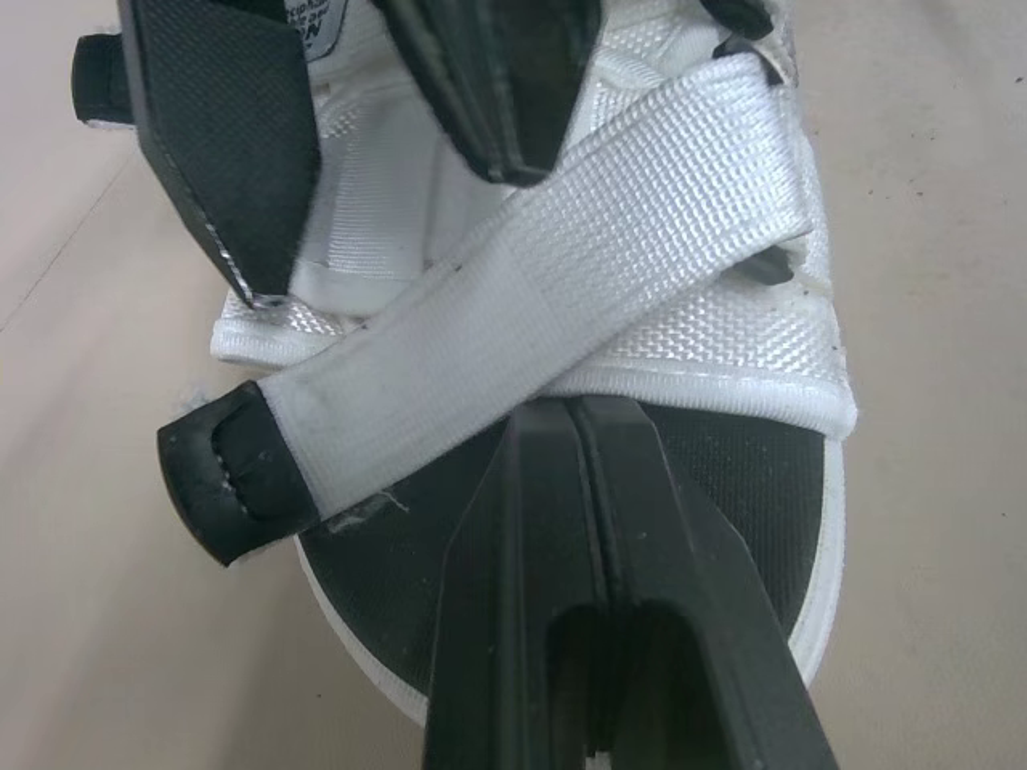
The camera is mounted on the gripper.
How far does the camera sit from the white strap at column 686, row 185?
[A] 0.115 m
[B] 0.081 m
B

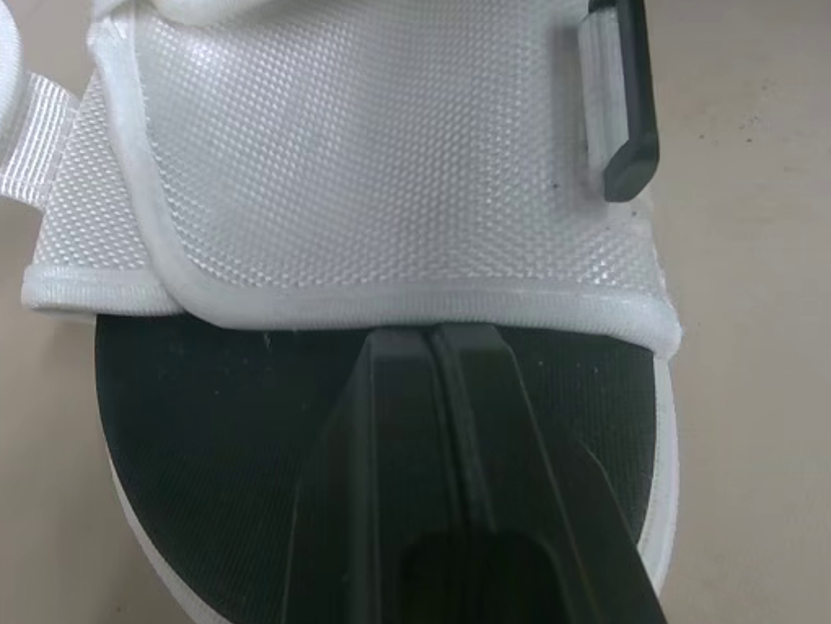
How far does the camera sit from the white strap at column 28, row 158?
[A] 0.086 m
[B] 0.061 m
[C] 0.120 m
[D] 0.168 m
C

